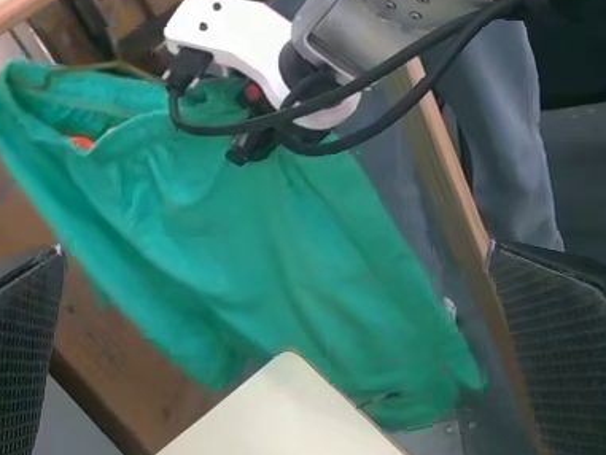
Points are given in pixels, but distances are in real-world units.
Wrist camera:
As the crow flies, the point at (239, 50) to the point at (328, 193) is 6 inches.
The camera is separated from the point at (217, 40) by 14 inches.
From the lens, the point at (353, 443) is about 17 inches away.
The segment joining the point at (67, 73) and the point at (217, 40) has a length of 6 inches.
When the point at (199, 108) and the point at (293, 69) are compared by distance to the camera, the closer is the point at (293, 69).
